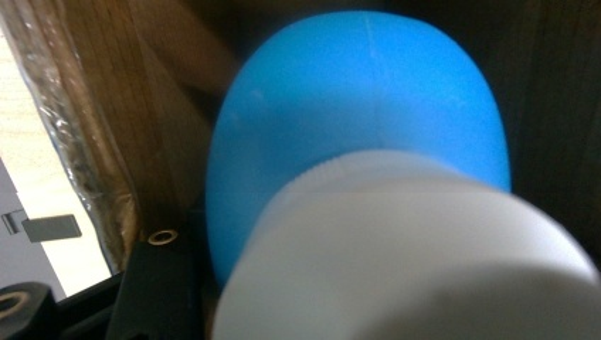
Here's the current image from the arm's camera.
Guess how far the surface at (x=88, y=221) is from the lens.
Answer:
26.6 cm, roughly.
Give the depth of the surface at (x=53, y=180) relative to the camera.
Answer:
25.4 cm, roughly.
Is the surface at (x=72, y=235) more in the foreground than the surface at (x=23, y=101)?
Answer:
no
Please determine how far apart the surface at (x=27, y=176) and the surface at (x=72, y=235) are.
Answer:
It comes to 6.1 cm.
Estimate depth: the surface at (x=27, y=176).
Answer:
Depth: 25.3 cm.
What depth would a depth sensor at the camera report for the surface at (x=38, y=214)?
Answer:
The camera is 26.5 cm from the surface at (x=38, y=214).
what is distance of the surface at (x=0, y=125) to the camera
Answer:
23.9 cm.
